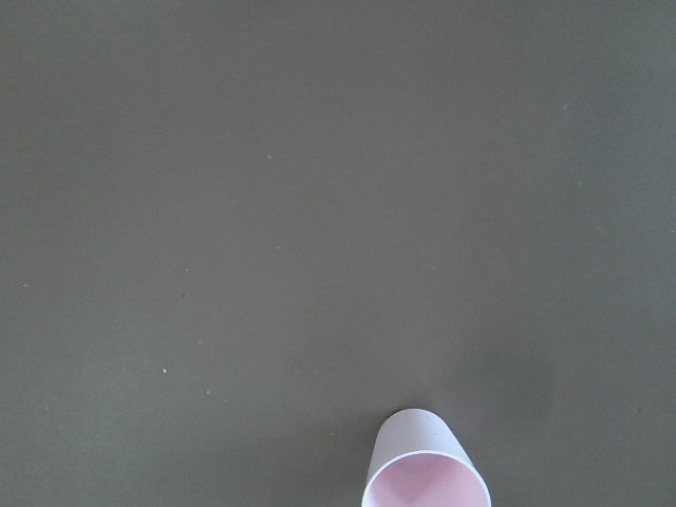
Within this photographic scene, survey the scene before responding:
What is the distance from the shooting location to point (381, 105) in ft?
1.103

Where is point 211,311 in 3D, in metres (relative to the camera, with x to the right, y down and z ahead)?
(-0.094, 0.041, 0.365)

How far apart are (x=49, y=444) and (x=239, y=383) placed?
0.540ft

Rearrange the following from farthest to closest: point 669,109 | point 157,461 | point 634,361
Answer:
point 157,461 → point 634,361 → point 669,109

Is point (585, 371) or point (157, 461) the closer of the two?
point (585, 371)

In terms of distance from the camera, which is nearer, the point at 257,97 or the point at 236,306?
the point at 257,97

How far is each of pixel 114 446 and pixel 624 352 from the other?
392 mm

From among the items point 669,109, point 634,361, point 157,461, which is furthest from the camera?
point 157,461

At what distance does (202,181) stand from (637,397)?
35.2 cm

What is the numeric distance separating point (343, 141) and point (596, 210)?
18.1cm

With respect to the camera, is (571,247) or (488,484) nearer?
(571,247)

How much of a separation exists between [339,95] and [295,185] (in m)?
0.068

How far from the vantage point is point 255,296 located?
361mm

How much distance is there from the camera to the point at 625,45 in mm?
322

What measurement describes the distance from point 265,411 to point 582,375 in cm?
23.5

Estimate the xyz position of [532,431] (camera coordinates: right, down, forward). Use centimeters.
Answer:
(14.4, 13.0, 36.5)

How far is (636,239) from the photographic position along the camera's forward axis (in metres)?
0.339

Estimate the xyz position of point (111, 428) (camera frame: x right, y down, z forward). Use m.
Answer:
(-0.178, 0.135, 0.384)

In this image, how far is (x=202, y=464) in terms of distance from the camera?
38.4 centimetres

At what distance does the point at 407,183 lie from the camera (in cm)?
34.3

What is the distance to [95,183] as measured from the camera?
1.165 feet

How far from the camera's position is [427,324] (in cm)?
35.7

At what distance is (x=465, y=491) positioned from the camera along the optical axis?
328 millimetres
